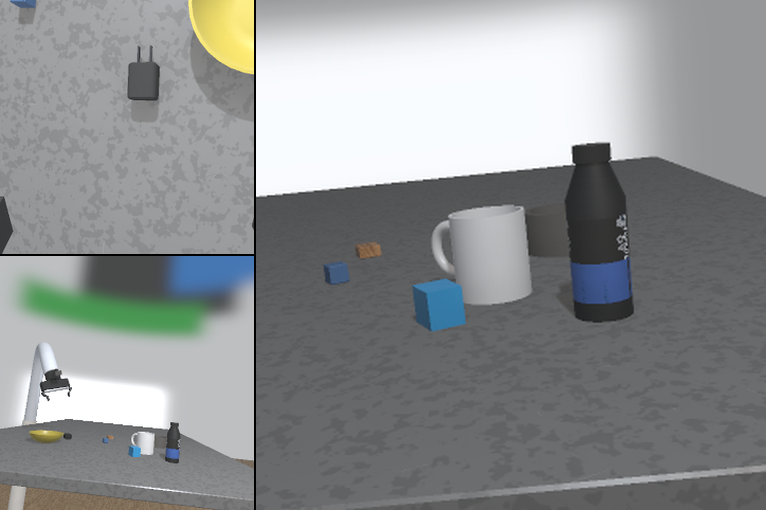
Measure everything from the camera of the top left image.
Q: How far does pixel (181, 63) lie from the point of view of this shot? Tell me briefly.
A: Approximately 0.286 metres.
Q: Work out how far the charger near (143, 78) is from the camera's viewpoint. Tell me briefly.
A: It's 0.274 metres away.
Q: So how far away from us is pixel (196, 142) in this picture? Tell me briefly.
A: It's roughly 0.282 metres from the lens.
Q: Say the depth of pixel (61, 148). Tell me briefly.
A: Depth: 0.331 metres.
Q: Tell which is farther away: pixel (18, 231) or pixel (232, 221). Tell me briefly.
A: Pixel (18, 231).
